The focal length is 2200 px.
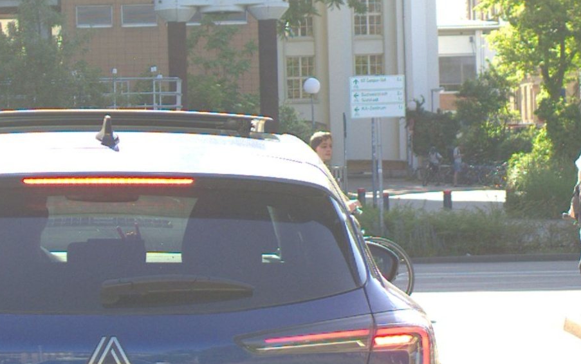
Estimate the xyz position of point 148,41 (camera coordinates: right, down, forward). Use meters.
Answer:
(-5.11, -5.03, 79.37)

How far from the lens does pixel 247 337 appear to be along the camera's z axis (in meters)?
4.98

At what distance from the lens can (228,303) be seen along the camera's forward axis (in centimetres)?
492

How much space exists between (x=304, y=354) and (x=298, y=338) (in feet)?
0.37

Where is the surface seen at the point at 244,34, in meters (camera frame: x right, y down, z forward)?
(-1.41, -4.54, 68.46)

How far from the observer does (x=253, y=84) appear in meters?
64.2

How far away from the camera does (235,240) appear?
5108 mm

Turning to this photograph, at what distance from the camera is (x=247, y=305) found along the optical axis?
500 centimetres

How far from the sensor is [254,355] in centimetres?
490

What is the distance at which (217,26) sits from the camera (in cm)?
6730

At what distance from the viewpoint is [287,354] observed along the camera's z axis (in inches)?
193

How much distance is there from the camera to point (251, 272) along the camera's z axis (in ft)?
16.7

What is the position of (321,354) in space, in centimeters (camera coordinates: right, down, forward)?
(7, 38, 486)
